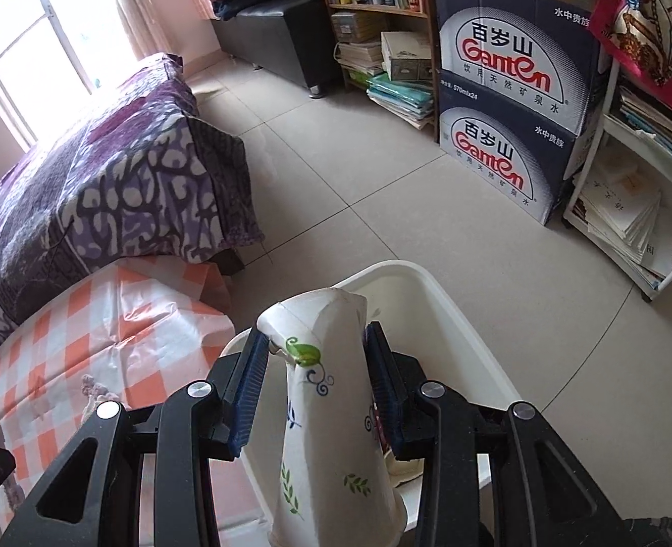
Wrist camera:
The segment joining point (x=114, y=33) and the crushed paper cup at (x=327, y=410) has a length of 2625 millimeters.
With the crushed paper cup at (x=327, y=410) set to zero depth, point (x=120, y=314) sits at 258 millimeters.
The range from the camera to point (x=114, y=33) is 1280 millimeters.
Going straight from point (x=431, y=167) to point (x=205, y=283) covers 602 millimeters.
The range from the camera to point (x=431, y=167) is 743 millimeters.
